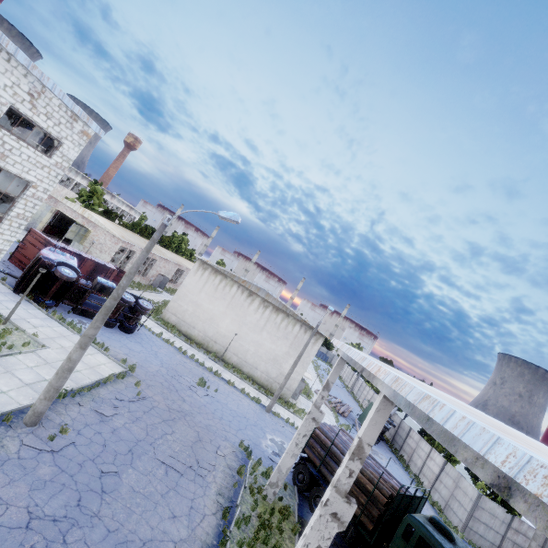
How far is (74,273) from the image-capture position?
20388 millimetres

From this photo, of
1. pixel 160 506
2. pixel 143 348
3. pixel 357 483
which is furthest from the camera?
pixel 143 348

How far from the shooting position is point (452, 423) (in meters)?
4.03

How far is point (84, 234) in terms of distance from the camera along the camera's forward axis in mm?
34870

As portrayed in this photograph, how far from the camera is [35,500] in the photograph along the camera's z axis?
336 inches

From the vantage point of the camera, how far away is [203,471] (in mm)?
13657

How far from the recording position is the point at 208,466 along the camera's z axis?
46.5 ft

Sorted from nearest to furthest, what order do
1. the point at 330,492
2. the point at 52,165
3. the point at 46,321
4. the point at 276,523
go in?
the point at 330,492
the point at 276,523
the point at 52,165
the point at 46,321

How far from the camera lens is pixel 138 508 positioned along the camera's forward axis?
1012cm

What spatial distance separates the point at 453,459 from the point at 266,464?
27194 millimetres

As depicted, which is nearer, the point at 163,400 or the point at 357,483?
the point at 357,483

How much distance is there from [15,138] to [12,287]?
11030mm

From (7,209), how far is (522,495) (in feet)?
67.6

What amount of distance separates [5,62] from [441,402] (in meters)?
18.0

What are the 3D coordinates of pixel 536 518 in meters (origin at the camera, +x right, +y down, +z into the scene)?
(2.58, 2.40, 2.89)

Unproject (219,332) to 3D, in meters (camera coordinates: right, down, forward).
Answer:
(-5.79, 6.26, 31.95)

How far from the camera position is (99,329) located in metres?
11.1

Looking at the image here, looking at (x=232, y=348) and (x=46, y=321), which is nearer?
(x=46, y=321)

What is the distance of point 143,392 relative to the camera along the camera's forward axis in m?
17.0

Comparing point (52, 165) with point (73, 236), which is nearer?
point (52, 165)

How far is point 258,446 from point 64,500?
11.9m

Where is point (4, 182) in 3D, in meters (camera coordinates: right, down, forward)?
(-14.58, -4.93, 16.14)

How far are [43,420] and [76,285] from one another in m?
11.9
